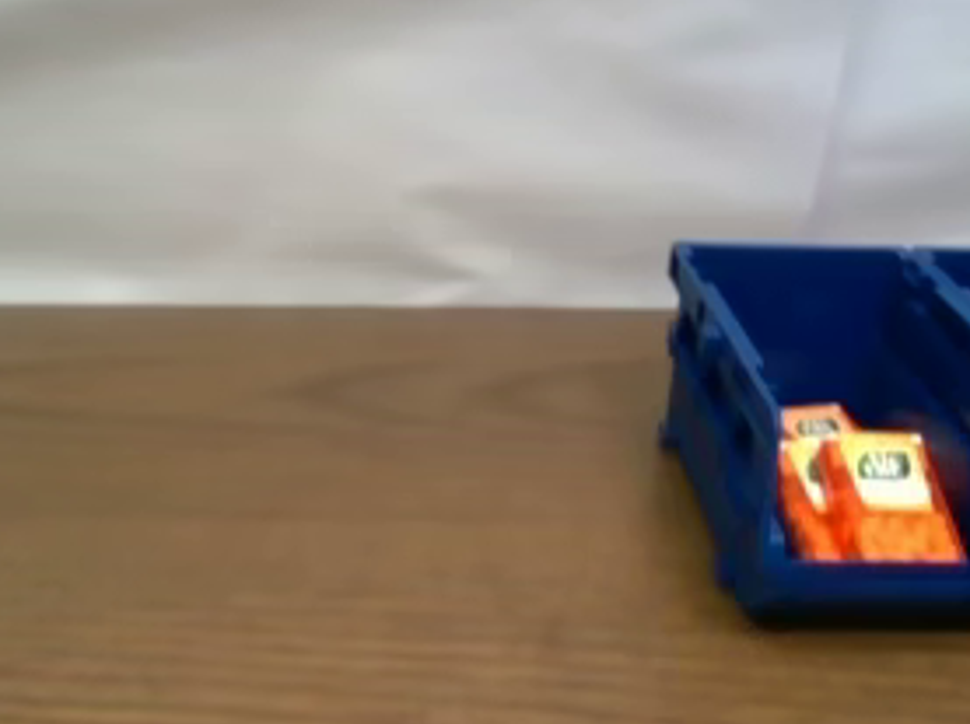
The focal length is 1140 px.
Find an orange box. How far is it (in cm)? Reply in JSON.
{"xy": [884, 498], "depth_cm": 38.3}
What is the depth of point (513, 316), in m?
0.600
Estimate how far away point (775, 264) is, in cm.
46.5
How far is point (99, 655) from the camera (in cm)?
37.3
